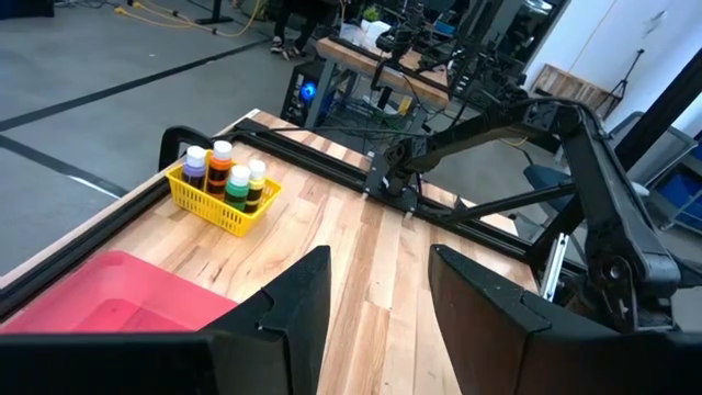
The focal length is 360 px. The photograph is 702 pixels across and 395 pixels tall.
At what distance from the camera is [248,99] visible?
3.021 m

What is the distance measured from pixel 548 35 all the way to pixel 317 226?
4.787 metres

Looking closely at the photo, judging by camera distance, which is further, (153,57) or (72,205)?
(153,57)

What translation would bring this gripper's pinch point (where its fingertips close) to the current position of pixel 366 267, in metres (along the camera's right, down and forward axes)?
(0.014, 0.096, 0.508)

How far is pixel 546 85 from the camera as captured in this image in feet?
15.043

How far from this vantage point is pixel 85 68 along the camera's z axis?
2.471 m

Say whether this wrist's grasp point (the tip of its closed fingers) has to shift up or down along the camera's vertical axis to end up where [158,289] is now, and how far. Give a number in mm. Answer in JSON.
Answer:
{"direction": "down", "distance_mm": 81}

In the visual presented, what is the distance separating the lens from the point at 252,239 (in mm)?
571

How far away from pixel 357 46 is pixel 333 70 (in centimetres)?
19.5

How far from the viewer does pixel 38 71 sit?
2230 millimetres

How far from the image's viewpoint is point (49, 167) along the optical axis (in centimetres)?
164.9

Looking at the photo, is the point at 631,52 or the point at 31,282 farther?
the point at 631,52

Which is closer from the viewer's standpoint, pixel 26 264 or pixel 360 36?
pixel 26 264

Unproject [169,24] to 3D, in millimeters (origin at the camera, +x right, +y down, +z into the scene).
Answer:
(-1966, -1885, 3764)

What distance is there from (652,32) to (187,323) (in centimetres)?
536.6

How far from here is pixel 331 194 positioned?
2.480 ft

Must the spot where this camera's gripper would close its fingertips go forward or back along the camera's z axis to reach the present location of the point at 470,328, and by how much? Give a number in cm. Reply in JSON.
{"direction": "back", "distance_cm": 3.1}

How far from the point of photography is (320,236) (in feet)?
2.093

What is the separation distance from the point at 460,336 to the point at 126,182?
2.025 m

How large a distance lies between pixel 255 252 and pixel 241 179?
0.378ft

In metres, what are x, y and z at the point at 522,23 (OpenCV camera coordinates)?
(2.115, -2.214, 4.394)

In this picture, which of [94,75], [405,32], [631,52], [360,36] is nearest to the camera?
[405,32]

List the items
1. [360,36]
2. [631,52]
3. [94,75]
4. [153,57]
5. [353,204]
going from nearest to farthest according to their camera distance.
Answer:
[353,204] → [360,36] → [94,75] → [153,57] → [631,52]

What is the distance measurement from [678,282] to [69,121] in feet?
8.392

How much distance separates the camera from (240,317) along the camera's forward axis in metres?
0.062

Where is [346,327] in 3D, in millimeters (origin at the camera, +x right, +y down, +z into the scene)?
(-10, 179, 501)

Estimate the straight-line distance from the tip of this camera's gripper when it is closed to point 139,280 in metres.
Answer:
0.390
